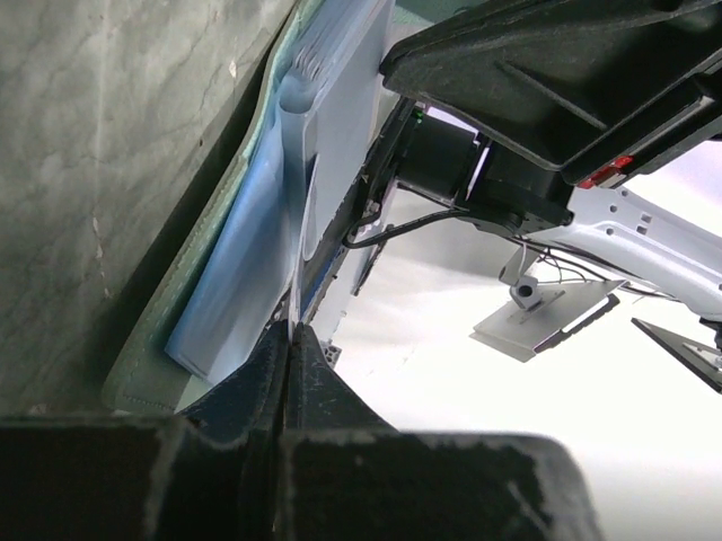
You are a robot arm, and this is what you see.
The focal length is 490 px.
The distance from the camera to the surface at 714,373 is 29.4 inches.
How much farther the surface at 492,36 is than the surface at 138,236 from the camera: 2.5 inches.
The surface at 392,185 and the surface at 472,21 sit about 11.5 inches from each other.
Looking at the surface at 472,21 and the surface at 640,422, the one further back is the surface at 640,422.
The image puts the surface at 450,311 at a depth of 52.0 inches.
In the real scene, the surface at 450,311 and the surface at 714,373 are separated by 25.1 inches, point to point.
From the viewpoint of this photo, the surface at 392,185 is 17.8 inches away.
